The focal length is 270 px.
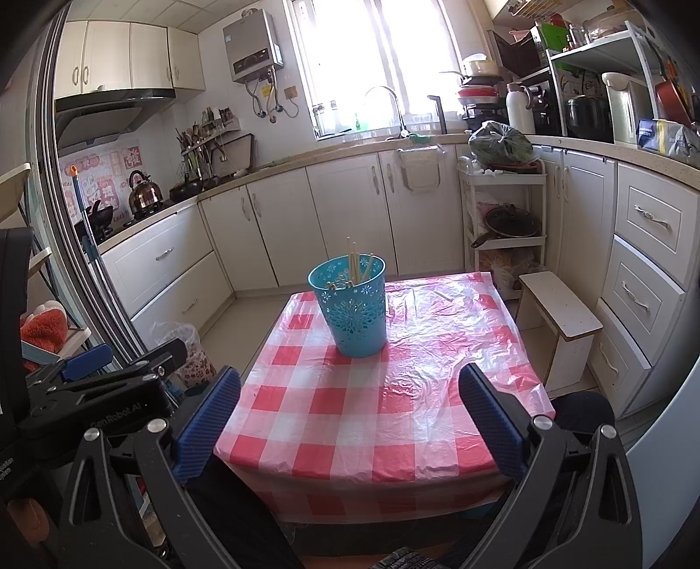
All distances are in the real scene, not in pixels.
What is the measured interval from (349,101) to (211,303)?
63.95 inches

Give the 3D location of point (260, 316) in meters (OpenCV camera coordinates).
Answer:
(-0.533, 0.142, 1.543)

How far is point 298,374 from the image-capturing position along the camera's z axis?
1.586ft

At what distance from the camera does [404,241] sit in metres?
1.359

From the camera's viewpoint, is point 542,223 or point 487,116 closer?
point 542,223

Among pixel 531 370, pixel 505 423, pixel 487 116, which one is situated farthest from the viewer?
pixel 487 116

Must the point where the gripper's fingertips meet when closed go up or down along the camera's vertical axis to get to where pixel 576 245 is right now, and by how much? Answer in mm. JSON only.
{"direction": "up", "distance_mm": 213}

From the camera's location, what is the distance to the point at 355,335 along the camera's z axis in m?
0.462

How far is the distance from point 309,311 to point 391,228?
83.2 cm

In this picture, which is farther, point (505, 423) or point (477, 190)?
point (477, 190)

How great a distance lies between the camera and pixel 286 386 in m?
0.460

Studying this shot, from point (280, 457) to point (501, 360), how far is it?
1.265 ft

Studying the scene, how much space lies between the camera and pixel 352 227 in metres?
1.371

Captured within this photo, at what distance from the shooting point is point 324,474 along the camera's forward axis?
0.297 m

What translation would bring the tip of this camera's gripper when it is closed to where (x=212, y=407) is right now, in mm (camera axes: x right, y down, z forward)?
(-53, 7, -44)

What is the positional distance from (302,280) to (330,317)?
46.99 inches

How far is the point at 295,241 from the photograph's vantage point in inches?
58.07

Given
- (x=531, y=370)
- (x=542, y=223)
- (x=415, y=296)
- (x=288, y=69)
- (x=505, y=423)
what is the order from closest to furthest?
(x=505, y=423), (x=531, y=370), (x=415, y=296), (x=542, y=223), (x=288, y=69)

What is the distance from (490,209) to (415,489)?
119.9 cm

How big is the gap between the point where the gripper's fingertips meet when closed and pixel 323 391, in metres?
0.337

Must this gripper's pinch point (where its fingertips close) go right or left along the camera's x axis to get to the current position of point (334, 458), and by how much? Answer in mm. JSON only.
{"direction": "left", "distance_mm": 23}

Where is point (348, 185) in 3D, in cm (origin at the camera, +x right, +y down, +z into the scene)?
(-0.6, -52.9, 125.8)

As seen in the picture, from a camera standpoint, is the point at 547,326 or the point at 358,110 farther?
the point at 358,110

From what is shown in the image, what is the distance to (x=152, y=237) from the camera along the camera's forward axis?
1.085 metres

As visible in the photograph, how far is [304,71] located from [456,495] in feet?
7.153

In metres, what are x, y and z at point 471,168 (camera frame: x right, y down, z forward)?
(0.477, -0.490, 0.901)

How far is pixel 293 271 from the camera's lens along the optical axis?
5.218ft
